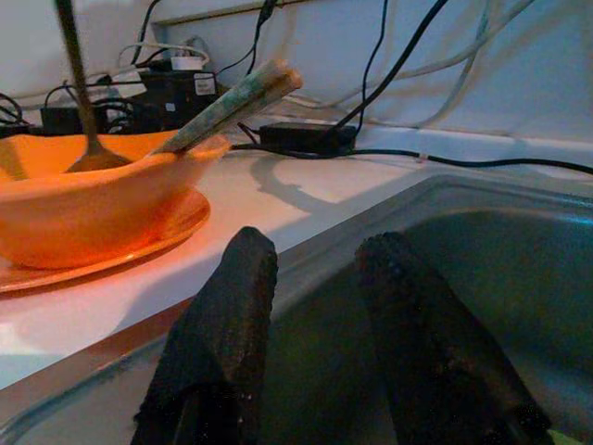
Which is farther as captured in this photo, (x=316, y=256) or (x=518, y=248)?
(x=518, y=248)

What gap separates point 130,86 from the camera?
60.8 cm

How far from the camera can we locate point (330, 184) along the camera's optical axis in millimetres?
380

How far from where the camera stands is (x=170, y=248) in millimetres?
251

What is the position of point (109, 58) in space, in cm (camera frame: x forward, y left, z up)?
(70.8, 35.5, 30.0)

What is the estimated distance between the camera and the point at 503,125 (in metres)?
0.389

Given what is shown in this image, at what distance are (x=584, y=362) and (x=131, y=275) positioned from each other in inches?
14.22

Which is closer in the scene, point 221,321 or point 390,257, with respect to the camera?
point 221,321

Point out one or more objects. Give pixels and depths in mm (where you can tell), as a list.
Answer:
- orange bowl (92, 195): 178 mm
- metal spoon (81, 91)

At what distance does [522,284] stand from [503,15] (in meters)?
0.246

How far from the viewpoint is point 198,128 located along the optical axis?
180mm

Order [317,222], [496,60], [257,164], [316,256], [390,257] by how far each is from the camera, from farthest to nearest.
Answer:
1. [257,164]
2. [496,60]
3. [317,222]
4. [316,256]
5. [390,257]

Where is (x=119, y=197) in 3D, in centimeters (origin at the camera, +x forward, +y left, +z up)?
(19.0, 9.0, 0.9)

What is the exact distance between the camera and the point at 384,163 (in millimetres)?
440

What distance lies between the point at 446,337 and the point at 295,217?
242 millimetres

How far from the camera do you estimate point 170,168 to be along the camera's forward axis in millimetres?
198

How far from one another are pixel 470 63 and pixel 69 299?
0.406m

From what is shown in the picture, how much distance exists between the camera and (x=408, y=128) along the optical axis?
0.459 m
